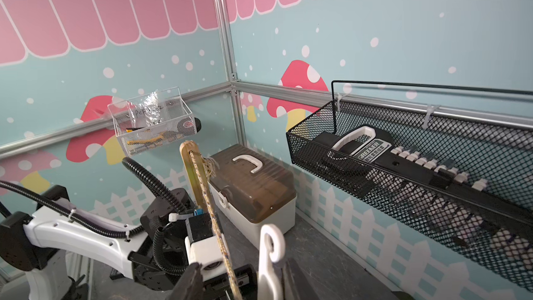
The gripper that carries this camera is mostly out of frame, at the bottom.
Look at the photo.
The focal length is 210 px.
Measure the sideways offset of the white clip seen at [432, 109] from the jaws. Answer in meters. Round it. right: 0.31 m
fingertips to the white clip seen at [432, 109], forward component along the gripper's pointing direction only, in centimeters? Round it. approximately 28 cm
